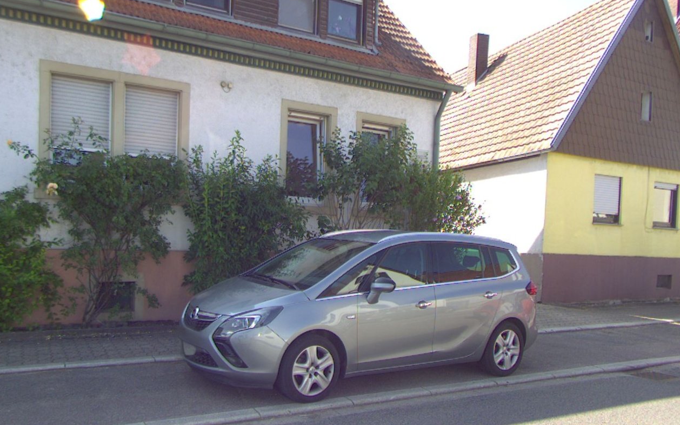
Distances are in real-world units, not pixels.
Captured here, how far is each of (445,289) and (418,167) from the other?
18.1 ft

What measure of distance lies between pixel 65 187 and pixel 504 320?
5.99 metres

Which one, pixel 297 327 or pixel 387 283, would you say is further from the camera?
pixel 387 283

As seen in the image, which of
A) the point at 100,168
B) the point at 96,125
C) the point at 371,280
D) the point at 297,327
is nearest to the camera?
the point at 297,327

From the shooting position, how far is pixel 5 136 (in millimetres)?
7214

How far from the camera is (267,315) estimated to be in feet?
15.9

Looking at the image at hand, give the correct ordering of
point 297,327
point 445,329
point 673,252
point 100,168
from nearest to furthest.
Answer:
point 297,327
point 445,329
point 100,168
point 673,252

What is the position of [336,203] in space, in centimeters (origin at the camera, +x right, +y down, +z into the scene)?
(-8, -16, 951)

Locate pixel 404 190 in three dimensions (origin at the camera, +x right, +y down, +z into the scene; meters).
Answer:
(1.25, -0.40, 10.87)

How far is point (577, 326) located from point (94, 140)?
29.8 ft

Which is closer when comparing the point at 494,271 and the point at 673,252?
the point at 494,271

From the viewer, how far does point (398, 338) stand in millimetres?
5653

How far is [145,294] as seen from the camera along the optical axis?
318 inches

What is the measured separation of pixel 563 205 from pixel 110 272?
1102cm

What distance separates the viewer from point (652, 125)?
1613 centimetres

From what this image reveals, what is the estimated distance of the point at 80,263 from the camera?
7.64 m

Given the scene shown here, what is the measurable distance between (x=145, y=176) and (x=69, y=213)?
1.38 m

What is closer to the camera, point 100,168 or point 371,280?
point 371,280

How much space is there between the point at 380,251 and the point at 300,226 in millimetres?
3646

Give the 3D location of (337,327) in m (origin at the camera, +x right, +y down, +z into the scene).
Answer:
(-0.03, 1.08, 5.18)

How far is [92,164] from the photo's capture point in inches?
290

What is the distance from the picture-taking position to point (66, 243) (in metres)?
7.60

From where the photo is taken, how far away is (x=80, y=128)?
7.95m
